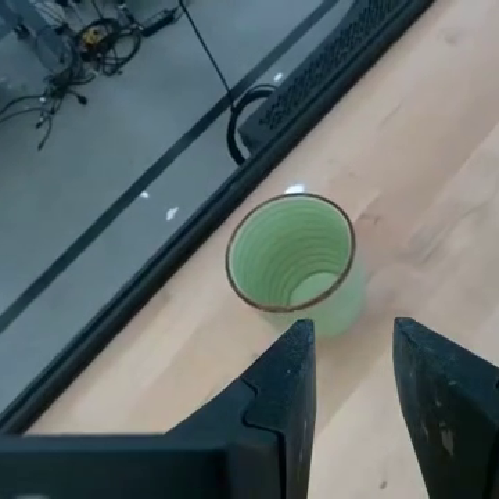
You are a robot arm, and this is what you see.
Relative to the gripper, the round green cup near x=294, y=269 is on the left.
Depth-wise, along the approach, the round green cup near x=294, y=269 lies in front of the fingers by 9.5in.
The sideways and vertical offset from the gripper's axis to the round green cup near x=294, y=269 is 0.9in to the left and 3.1in down.
